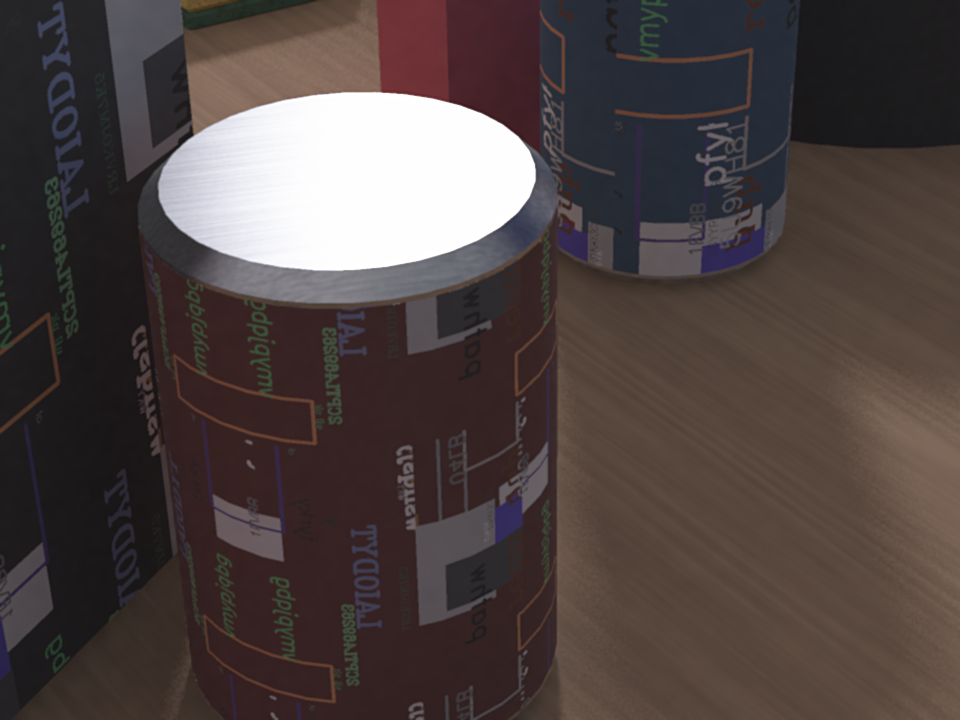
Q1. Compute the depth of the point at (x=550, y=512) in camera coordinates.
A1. about 39.6cm

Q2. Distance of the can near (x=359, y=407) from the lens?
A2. about 35.1cm

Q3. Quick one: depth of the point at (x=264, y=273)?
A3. about 34.3cm

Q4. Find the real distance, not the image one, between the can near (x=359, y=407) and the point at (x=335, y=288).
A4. about 2.2cm

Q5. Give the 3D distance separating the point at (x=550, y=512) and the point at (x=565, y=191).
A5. about 16.7cm

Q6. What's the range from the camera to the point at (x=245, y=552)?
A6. about 37.5cm

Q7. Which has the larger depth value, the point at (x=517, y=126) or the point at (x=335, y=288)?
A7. the point at (x=517, y=126)

